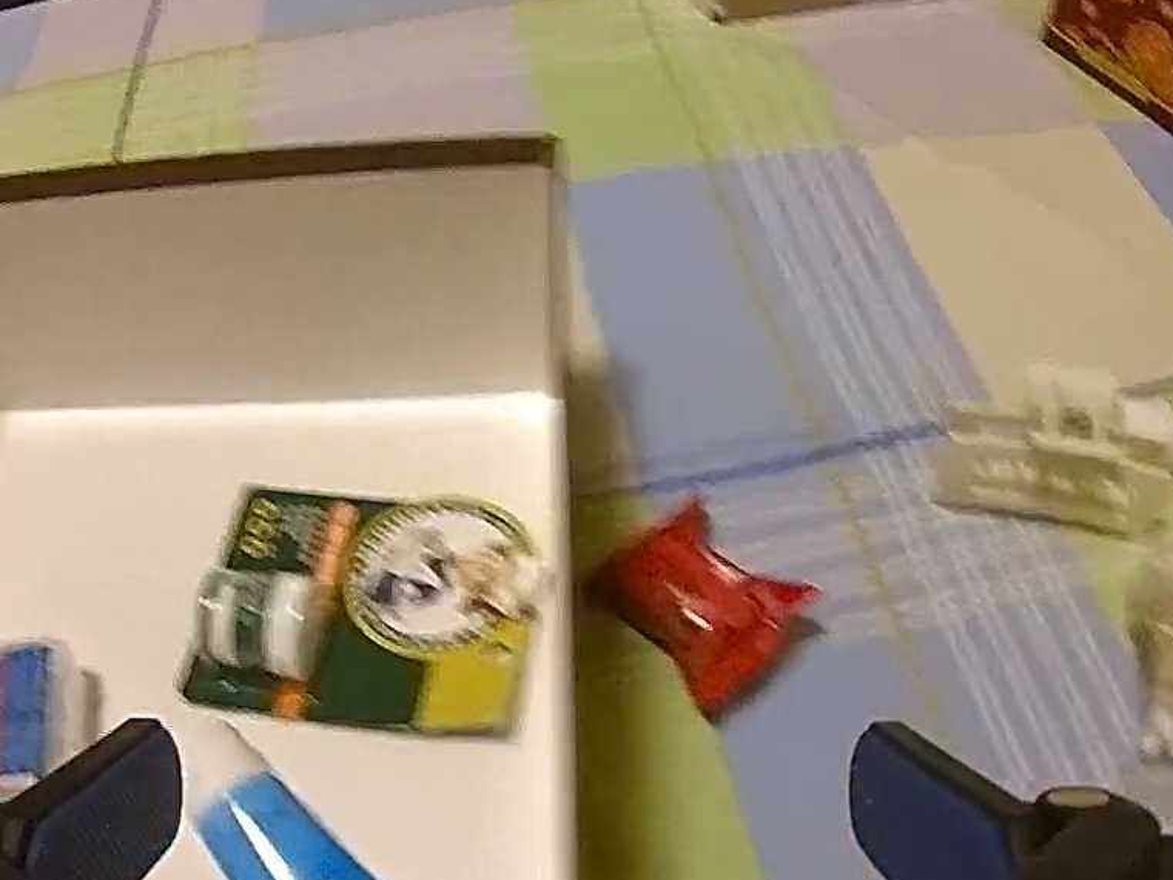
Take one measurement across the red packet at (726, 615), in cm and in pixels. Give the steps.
True size ≈ 6.0 cm
Endpoints: (647, 528), (774, 667)
Size in the image = √((774 - 647)² + (667 - 528)²) = 188 px
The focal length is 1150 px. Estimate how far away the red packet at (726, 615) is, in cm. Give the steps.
Depth = focal length × true size / size in the image = 1150 × 6.0 / 188 = 36.7 cm
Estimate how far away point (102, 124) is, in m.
0.574
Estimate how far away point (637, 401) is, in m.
0.433
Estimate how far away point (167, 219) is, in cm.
37.1
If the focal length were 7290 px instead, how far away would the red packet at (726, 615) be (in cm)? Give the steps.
Depth = focal length × true size / size in the image = 7290 × 6.0 / 188 = 232.7 cm
